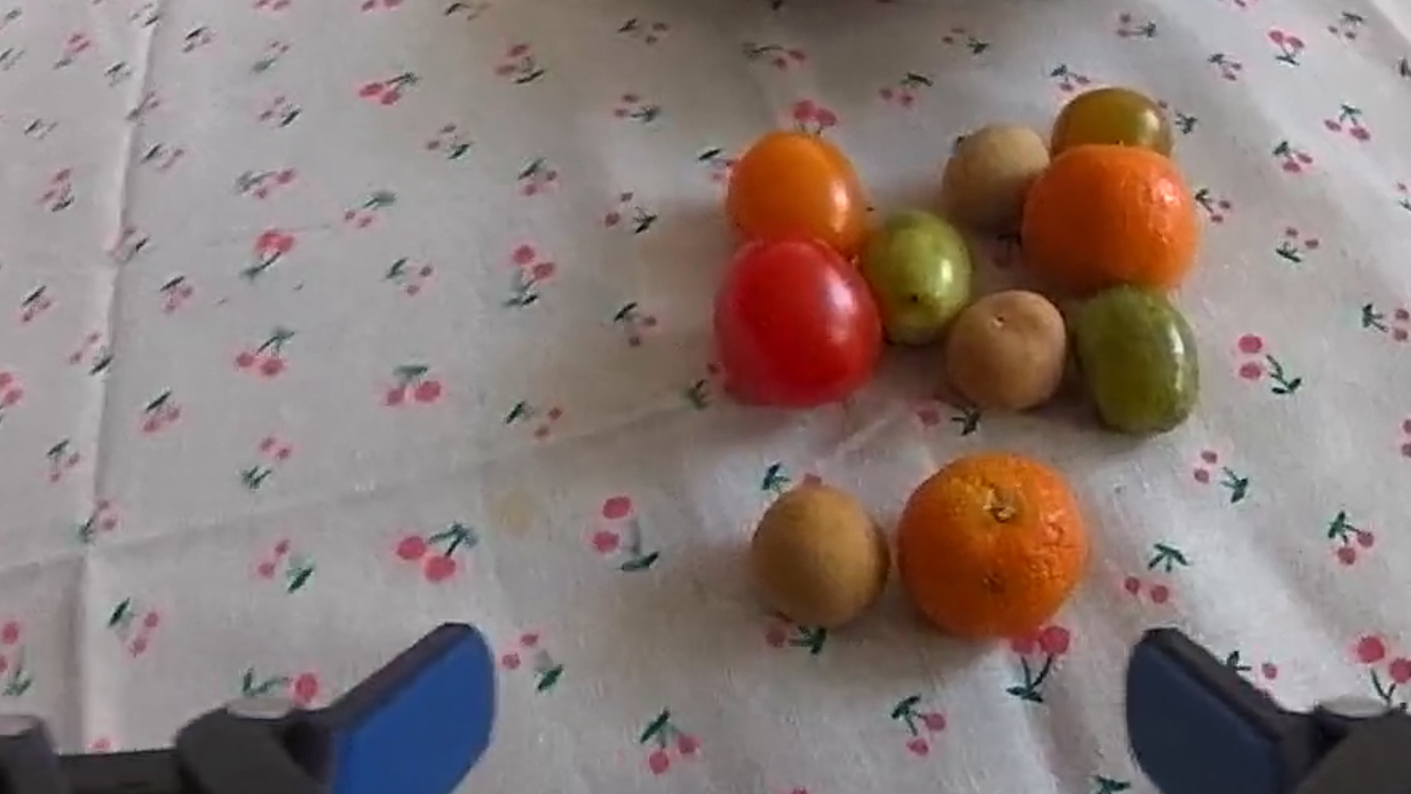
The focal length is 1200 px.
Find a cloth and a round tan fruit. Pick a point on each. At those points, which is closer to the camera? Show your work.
Cloth: at (190, 313), depth ≈ 28.7 cm
Round tan fruit: at (818, 557), depth ≈ 22.3 cm
Comparison: 22.3 < 28.7
Closer: round tan fruit
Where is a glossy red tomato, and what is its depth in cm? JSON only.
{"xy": [794, 321], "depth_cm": 24.7}
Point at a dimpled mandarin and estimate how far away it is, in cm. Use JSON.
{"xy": [994, 546], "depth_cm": 21.9}
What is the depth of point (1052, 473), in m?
0.234
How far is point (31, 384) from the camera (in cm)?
27.2
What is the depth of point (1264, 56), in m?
0.338
